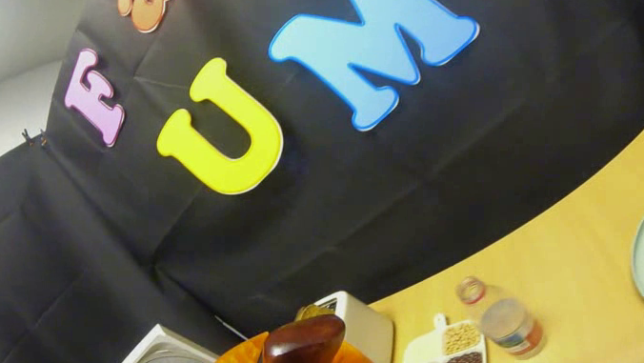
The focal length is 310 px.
closer to camera (the point at (171, 10) vs the point at (153, 131)) - the point at (171, 10)
the point at (147, 194) distance from viewpoint - 0.784 m
point-to-point distance the point at (171, 10)–the point at (153, 131) - 0.364 m
which farther the point at (73, 127) vs the point at (172, 11) - the point at (73, 127)
the point at (172, 11)–the point at (147, 194) distance - 0.577 m
